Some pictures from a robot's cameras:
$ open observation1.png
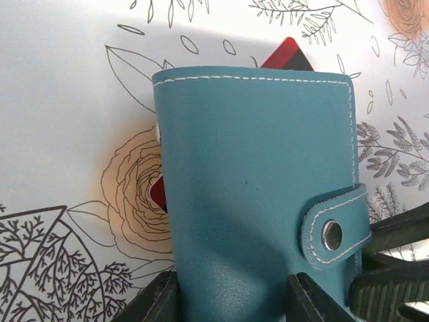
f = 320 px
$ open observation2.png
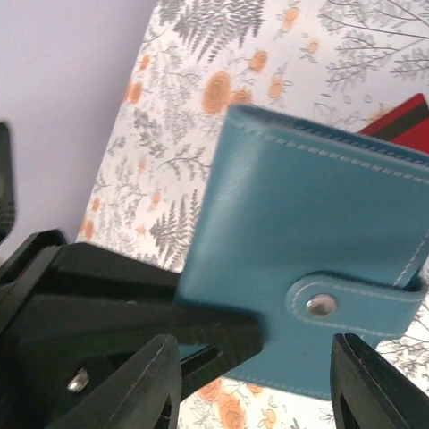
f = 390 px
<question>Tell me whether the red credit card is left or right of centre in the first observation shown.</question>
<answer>right</answer>
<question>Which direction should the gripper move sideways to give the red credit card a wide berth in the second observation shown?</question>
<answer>left</answer>
